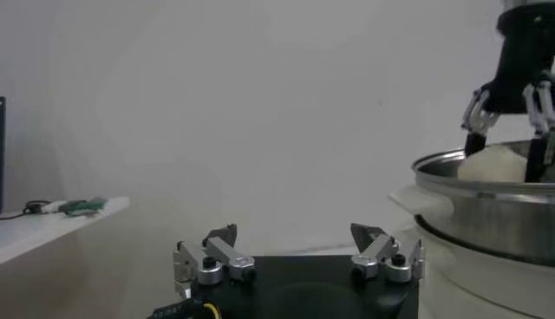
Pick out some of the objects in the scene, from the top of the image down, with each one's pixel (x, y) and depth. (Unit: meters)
black cable: [31, 207]; 0.583 m
metal steamer pot: [515, 221]; 0.261 m

